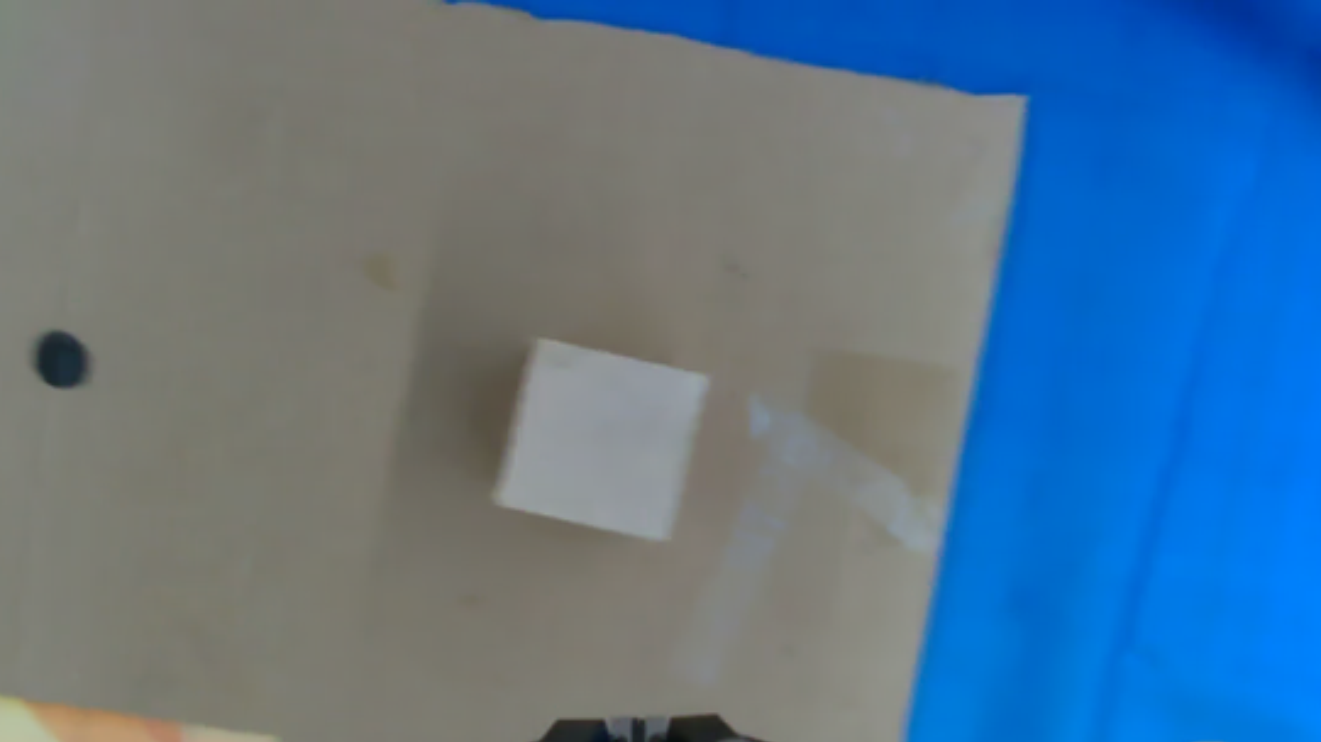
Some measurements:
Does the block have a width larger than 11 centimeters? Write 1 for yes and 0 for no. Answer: 0
